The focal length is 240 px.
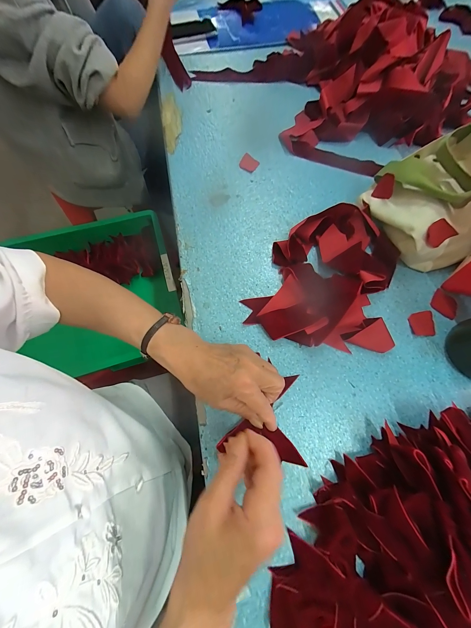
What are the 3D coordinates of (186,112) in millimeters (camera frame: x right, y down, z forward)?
(-102, -420, 498)

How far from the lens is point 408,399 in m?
0.299

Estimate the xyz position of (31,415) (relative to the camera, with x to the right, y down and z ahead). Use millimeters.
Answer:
(-144, 72, 170)

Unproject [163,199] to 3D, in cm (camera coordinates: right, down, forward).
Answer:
(-29.8, -47.2, 98.7)

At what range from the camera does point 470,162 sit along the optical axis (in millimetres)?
347

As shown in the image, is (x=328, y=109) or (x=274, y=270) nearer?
(x=274, y=270)

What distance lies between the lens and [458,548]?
0.645ft

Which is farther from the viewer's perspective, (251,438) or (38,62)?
(38,62)

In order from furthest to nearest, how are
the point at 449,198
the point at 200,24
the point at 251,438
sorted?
the point at 200,24
the point at 449,198
the point at 251,438

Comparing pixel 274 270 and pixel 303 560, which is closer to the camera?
pixel 303 560

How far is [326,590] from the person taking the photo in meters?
0.220

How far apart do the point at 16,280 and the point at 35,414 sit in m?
0.133

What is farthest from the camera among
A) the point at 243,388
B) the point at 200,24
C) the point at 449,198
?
the point at 200,24

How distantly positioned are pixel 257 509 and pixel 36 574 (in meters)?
0.135

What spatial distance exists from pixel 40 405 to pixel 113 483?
99mm

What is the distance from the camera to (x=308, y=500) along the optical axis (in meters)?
0.259

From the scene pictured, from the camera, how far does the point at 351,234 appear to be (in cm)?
37.9

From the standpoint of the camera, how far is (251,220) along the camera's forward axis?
1.311ft

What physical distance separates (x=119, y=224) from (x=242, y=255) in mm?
405

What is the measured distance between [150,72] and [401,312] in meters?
0.661

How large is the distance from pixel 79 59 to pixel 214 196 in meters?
0.317

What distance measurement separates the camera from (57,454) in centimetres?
17.5

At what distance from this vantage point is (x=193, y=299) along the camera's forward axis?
13.47 inches
